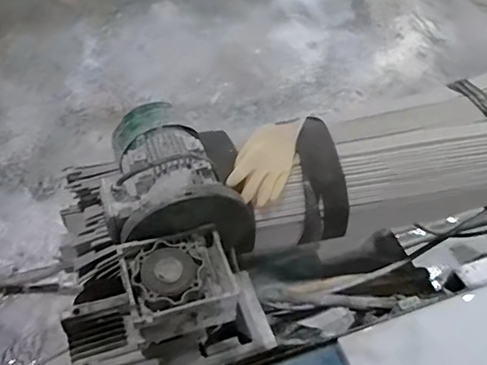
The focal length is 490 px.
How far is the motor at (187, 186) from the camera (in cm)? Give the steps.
Edge pixels: (107, 218), (254, 218)
True size: about 22.7 cm
Apparent size = 254 - 107 = 147 px
Distance from the camera = focal length * true size / apparent size = 490 * 22.7 / 147 = 75.7 cm
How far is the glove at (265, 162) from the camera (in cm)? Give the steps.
Edge pixels: (296, 119), (258, 208)
True size: about 19.0 cm
Apparent size = sqrt((296 - 258)^2 + (208 - 119)^2) = 97 px
Distance from the camera = focal length * true size / apparent size = 490 * 19.0 / 97 = 96.0 cm
